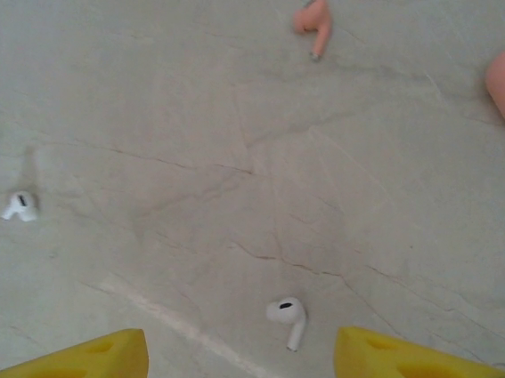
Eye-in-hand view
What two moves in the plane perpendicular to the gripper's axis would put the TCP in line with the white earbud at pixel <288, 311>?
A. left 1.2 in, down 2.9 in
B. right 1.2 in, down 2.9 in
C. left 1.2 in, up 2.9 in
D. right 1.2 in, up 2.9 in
B
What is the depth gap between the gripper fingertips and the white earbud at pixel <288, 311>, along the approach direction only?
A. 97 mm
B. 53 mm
A
